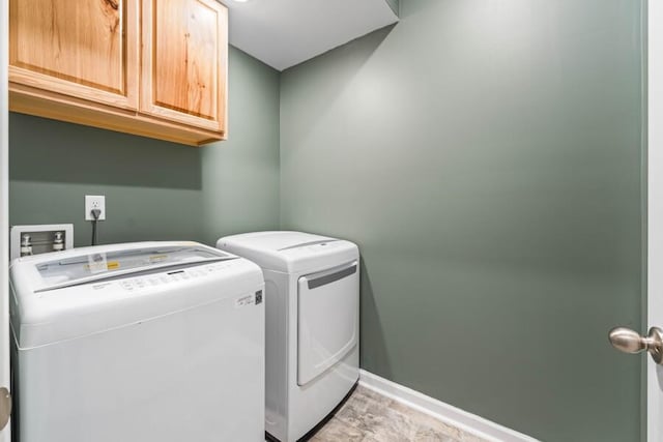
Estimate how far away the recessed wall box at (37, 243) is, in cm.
116.5
